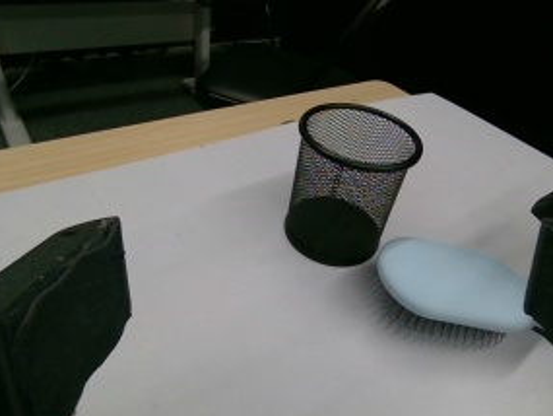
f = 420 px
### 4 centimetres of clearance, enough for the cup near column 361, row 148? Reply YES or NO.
NO

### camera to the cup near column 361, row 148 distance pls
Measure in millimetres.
Around 343 millimetres

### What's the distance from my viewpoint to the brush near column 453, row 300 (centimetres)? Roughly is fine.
Around 27 centimetres

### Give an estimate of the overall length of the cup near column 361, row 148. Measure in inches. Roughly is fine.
Around 5 inches

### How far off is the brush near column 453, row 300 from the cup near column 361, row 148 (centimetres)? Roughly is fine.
Around 14 centimetres

